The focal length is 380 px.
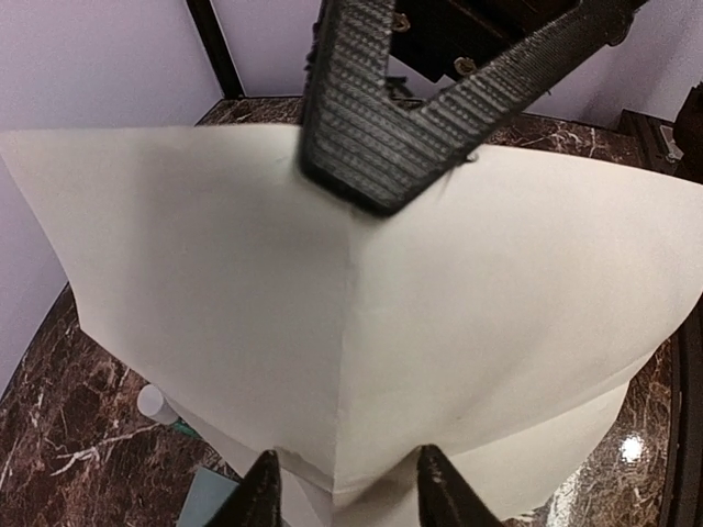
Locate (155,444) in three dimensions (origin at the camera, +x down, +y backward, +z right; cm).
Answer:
(16.2, -28.6, -16.9)

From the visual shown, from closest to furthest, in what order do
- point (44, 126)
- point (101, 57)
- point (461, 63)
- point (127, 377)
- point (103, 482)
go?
1. point (461, 63)
2. point (103, 482)
3. point (127, 377)
4. point (44, 126)
5. point (101, 57)

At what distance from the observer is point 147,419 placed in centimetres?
30.0

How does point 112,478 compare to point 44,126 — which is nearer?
point 112,478

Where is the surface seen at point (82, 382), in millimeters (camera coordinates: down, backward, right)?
(130, -336, -287)

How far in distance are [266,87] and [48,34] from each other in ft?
1.40

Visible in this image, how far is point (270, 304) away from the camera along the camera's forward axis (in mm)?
61

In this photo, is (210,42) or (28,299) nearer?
(28,299)

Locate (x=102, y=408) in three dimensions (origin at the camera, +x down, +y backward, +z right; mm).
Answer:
(148, -314, -246)

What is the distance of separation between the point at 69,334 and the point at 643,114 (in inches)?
34.36

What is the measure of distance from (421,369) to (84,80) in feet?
1.96

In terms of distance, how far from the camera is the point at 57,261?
44.3cm

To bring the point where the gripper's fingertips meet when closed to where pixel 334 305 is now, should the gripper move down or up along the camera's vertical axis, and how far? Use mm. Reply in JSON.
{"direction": "up", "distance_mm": 48}

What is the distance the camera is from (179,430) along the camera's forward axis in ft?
0.94

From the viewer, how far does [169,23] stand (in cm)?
52.2

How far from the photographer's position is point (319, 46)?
0.05m

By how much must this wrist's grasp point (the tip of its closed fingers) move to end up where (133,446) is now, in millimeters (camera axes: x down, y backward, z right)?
(115, -194, -197)

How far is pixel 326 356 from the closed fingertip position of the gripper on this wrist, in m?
0.05

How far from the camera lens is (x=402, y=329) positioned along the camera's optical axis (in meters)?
0.06

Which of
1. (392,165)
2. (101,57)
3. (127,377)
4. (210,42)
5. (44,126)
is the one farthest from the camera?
(210,42)

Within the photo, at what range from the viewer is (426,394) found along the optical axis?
0.232 ft

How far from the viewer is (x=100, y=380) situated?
1.099ft

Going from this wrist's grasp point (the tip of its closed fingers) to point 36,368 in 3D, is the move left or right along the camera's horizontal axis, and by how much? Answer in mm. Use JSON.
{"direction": "left", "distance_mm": 392}

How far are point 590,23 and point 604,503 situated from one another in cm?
29.9

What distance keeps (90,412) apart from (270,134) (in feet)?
1.32

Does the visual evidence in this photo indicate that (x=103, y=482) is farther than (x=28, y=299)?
No

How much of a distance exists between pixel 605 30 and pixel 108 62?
2.049 ft
